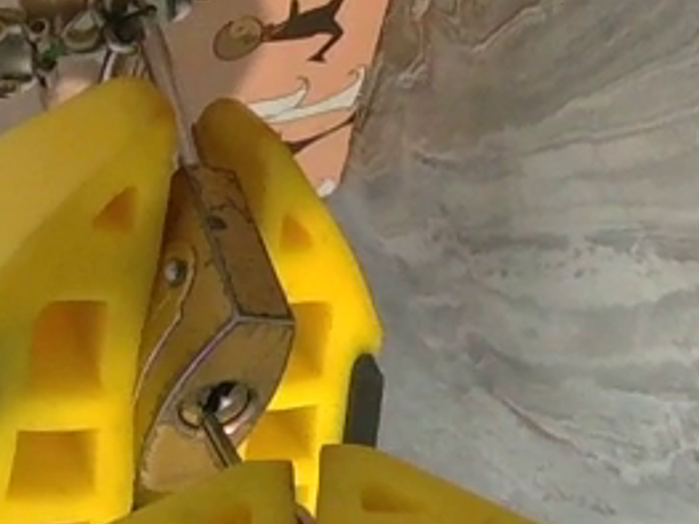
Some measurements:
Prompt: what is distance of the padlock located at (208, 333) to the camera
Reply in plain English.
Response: 4.4 inches.

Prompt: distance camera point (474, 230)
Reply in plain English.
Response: Maybe 8.2 inches.

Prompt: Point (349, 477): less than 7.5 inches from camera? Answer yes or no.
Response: Yes.

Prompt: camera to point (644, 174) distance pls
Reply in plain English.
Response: The camera is 5.8 inches from point (644, 174).

